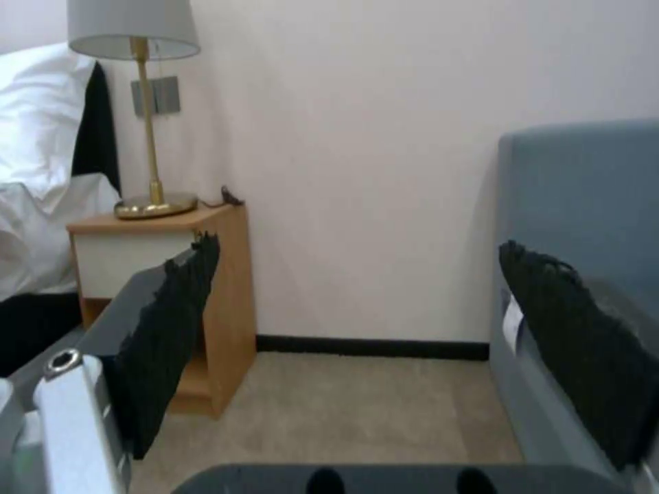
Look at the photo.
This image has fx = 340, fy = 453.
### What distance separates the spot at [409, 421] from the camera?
92.4 centimeters

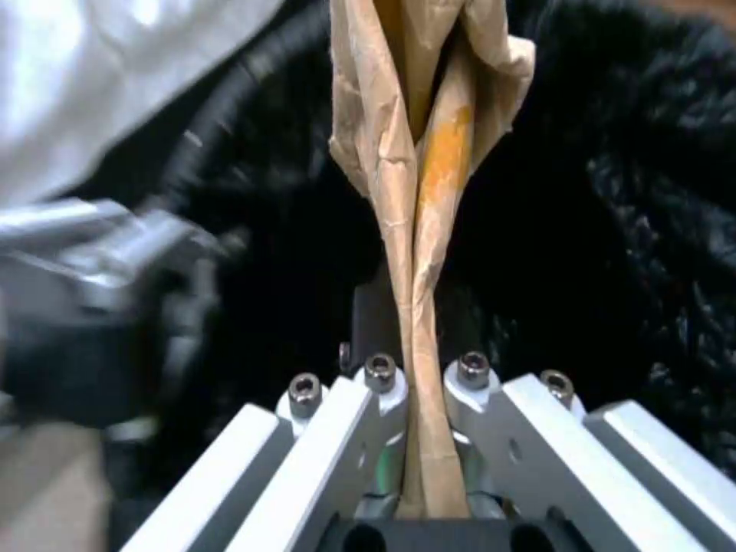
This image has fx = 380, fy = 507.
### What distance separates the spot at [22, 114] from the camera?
35.6 centimeters

